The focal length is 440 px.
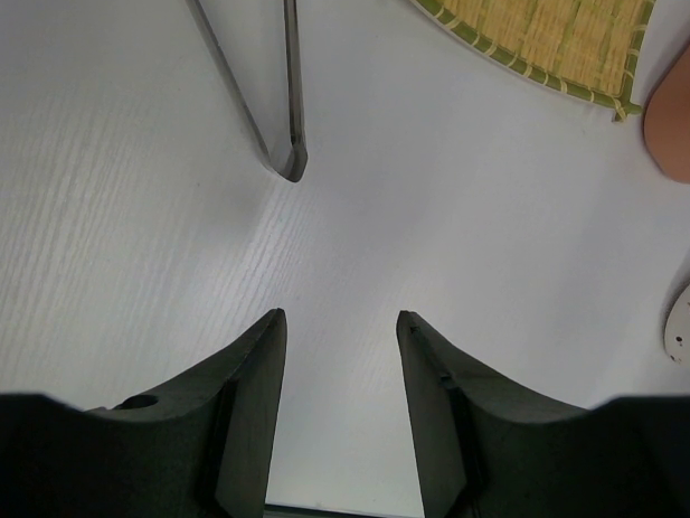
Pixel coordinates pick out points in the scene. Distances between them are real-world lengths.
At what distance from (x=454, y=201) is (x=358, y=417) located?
6.84 inches

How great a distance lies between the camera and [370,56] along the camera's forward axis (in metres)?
0.264

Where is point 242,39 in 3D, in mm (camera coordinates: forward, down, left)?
(238, -120, 56)

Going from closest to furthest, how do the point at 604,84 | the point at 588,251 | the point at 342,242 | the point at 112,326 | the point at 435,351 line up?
the point at 435,351 → the point at 112,326 → the point at 342,242 → the point at 604,84 → the point at 588,251

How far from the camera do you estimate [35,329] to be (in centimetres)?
23.7

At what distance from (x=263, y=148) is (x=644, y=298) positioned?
1.235 feet

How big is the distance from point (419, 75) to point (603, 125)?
0.167 meters

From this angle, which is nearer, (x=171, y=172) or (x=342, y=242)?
(x=171, y=172)

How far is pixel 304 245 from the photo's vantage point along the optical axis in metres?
0.278

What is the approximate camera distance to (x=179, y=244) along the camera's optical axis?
0.253 m

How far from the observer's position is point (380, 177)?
0.935ft

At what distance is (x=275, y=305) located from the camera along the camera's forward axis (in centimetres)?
28.2

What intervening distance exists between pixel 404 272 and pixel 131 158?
184mm

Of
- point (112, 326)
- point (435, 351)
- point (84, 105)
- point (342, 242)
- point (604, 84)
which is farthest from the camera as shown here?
point (604, 84)

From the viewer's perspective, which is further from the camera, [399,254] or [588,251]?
[588,251]

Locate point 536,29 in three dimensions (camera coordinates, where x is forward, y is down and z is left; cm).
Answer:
(29.2, -15.5, -12.9)

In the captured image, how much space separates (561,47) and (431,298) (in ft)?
0.649

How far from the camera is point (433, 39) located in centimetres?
27.5

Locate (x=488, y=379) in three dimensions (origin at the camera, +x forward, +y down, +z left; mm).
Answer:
(87, 24, -29)

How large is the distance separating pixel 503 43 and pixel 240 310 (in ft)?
0.799

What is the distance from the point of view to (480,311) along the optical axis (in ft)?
1.112

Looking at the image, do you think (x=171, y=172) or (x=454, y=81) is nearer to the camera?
(x=171, y=172)

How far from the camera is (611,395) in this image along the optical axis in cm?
42.0
